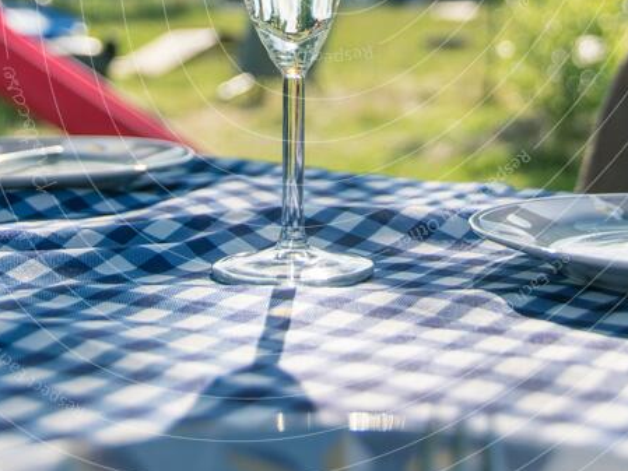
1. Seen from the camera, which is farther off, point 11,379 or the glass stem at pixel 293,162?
The glass stem at pixel 293,162.
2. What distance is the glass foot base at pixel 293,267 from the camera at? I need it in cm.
75.9 centimeters.
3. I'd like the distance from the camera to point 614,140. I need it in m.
1.177 meters.
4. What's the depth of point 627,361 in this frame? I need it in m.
0.639 meters.
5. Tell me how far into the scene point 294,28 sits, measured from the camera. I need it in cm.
80.5 centimeters.
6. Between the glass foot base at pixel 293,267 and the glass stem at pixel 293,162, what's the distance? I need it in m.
0.041 meters.
